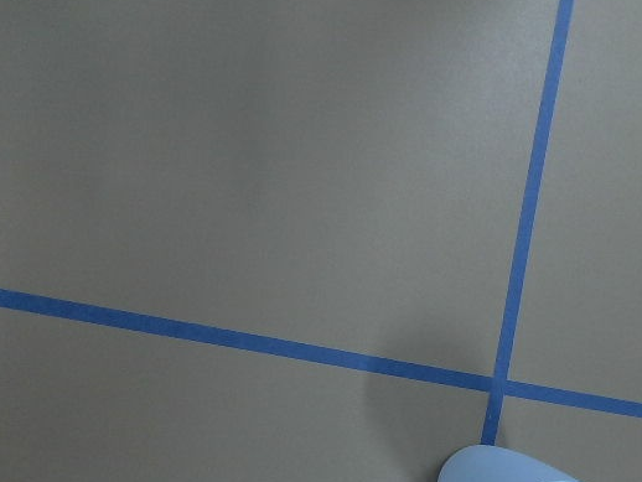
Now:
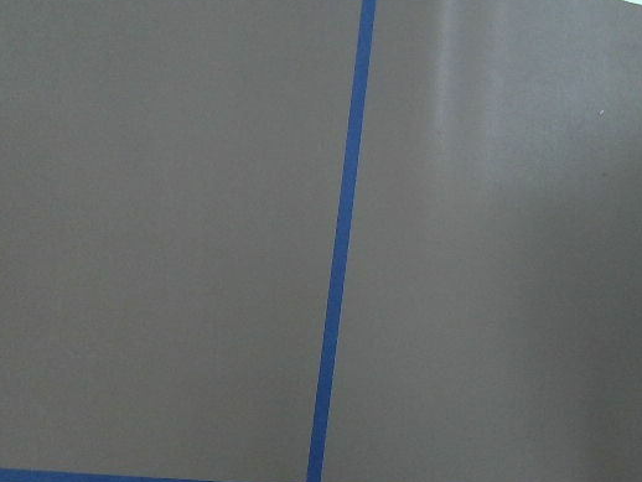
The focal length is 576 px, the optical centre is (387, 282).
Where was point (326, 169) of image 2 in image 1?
out of view
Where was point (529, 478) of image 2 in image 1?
[117, 283]
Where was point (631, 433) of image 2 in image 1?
[272, 245]
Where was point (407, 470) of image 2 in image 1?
out of view
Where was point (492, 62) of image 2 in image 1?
out of view
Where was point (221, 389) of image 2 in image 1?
out of view
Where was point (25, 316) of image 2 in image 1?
out of view
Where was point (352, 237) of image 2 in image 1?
out of view
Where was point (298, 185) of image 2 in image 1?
out of view
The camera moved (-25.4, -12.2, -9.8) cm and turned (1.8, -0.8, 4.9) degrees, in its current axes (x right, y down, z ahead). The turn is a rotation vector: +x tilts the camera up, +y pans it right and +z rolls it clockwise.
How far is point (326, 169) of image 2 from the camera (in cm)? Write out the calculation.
Match in image 1: out of view, so can't triangulate
Depth by eye ≈ 41.0 cm
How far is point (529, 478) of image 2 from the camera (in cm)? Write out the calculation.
Match in image 1: (117, 283)
Lens distortion: small
Without the rotation = (117, 283) rotated by (-1.8, 0.8, -4.9) degrees = (128, 324)
Disparity in x = 128 - 529 = -401 px
Pixels from centre = 128 - 387 = -259 px
Depth = (focal length * move right - pixels from centre * move ahead) / disparity = (576 * (-25.4) - (-259) * (-9.8)) / (-401) = (-14630.4 - 2538.2) / (-401) = -17168.6 / (-401) = 42.8 cm
